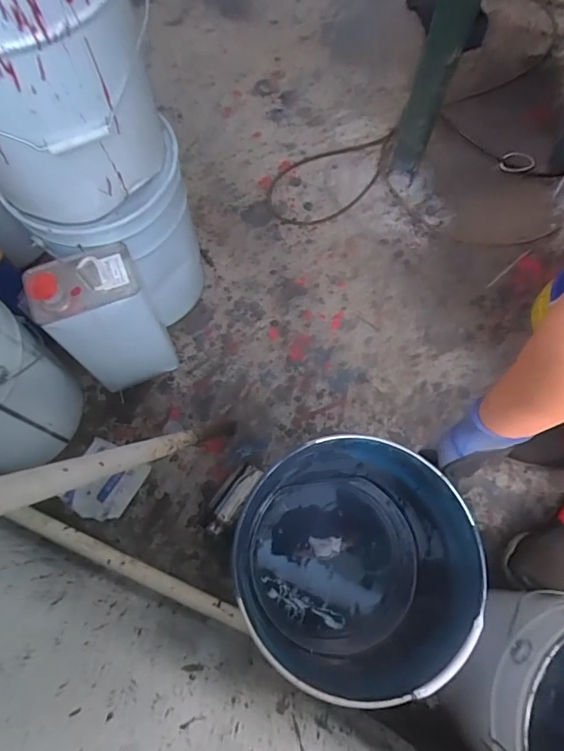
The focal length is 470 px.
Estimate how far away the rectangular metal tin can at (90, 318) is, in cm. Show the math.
Edges: (69, 256), (132, 386)
Real span ≈ 26.8 cm
Span in the image = √((132 − 69)² + (386 − 256)²) = 144 px
Depth = focal length × real span ÷ span in the image = 470 × 26.8 ÷ 144 = 87.5 cm
